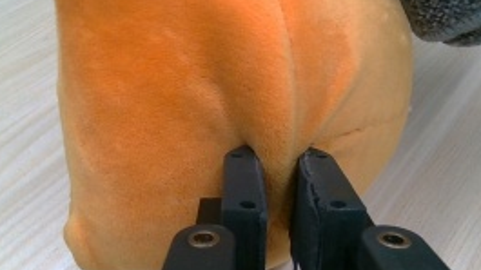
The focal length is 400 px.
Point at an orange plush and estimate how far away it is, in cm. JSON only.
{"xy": [235, 42], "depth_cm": 10.3}
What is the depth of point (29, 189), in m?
0.194
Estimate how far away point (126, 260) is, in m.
0.112
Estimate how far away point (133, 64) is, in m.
0.104
